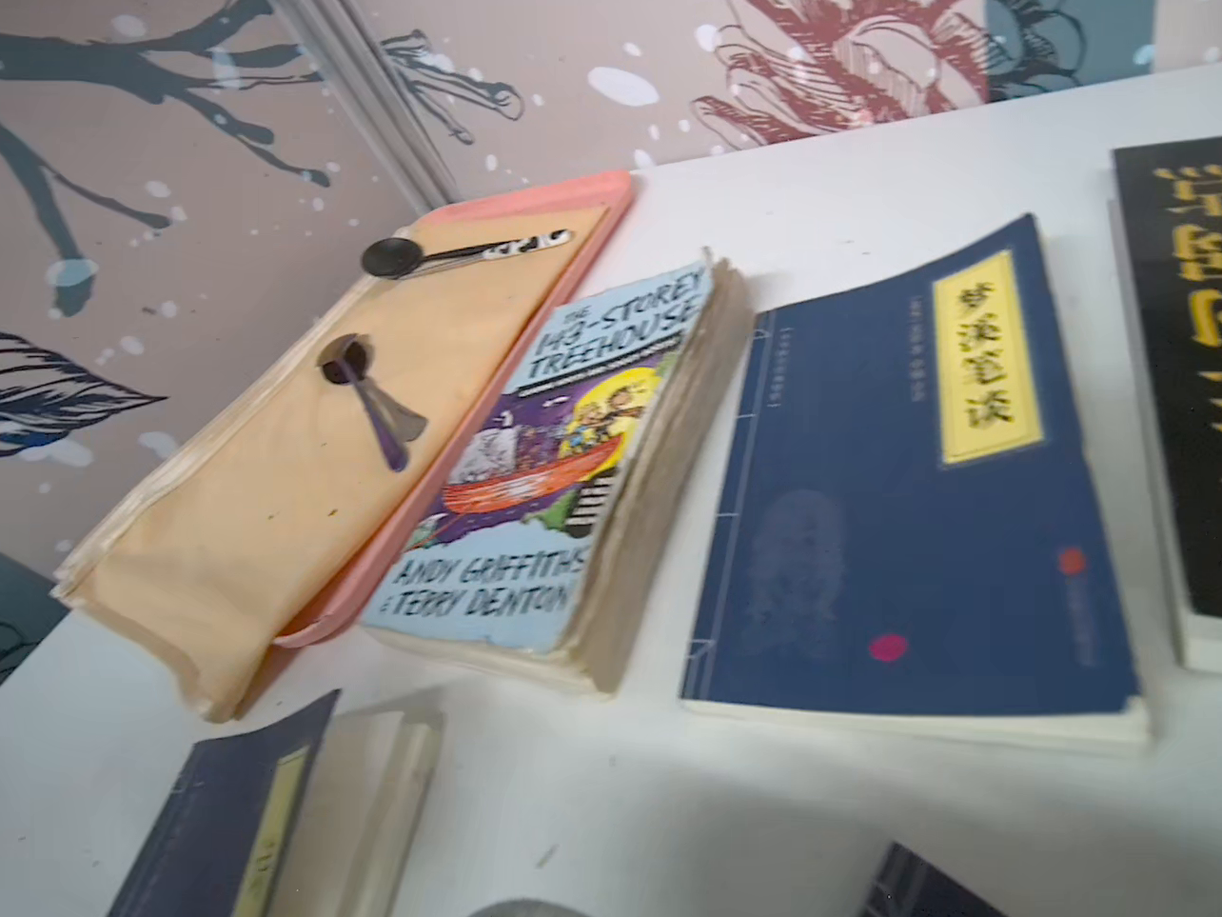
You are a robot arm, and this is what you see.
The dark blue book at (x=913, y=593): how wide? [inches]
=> 4.6 inches.
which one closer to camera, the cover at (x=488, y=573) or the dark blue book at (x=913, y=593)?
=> The dark blue book.
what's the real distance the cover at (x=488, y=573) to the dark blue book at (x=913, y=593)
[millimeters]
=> 148 millimeters.
